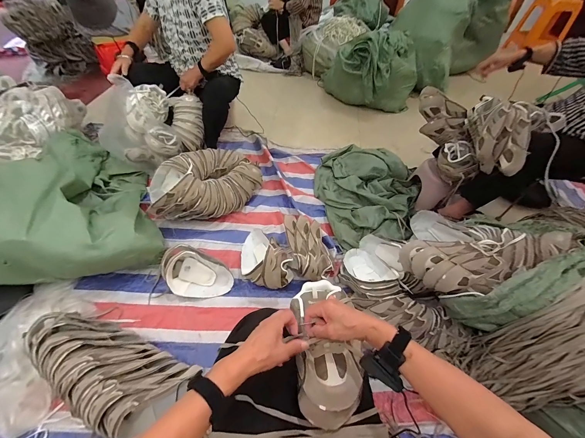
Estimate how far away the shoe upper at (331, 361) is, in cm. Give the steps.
Endpoints: (322, 279), (335, 429)
Physical span ≈ 29.2 cm
Span in the image = √((335 - 322)² + (429 - 279)²) = 151 px
Focal length ≈ 250 px
Depth = focal length · physical span / span in the image = 250 · 29.2 / 151 = 48.3 cm
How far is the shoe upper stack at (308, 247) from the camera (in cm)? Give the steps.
Endpoints: (305, 215), (312, 281)
Physical span ≈ 26.0 cm
Span in the image = √((312 - 305)² + (281 - 215)²) = 66 px
Depth = focal length · physical span / span in the image = 250 · 26.0 / 66 = 98.5 cm
